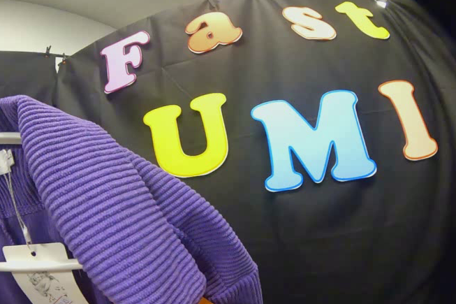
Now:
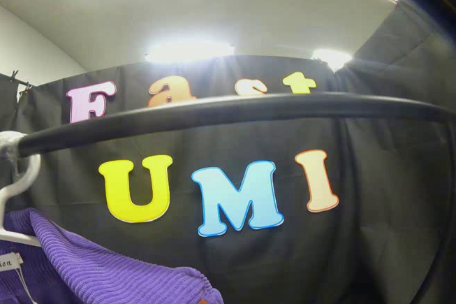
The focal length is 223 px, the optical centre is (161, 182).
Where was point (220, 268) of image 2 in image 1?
[294, 235]
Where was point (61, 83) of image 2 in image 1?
[95, 45]
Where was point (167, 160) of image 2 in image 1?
[220, 98]
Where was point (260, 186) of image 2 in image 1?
[341, 122]
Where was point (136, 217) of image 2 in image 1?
[190, 171]
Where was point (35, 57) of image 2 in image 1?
[72, 33]
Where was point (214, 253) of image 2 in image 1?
[287, 214]
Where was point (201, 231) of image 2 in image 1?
[269, 185]
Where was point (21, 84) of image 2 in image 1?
[57, 57]
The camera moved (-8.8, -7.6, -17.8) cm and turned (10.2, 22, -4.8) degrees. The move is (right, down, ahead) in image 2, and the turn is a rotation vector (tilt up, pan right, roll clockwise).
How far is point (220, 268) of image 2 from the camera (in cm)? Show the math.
In image 1: (294, 235)
Lens distortion: too large to triangulate
Depth ≈ 80.1 cm
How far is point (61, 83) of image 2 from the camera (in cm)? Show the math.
In image 1: (95, 45)
Lens distortion: too large to triangulate
Depth ≈ 112.3 cm
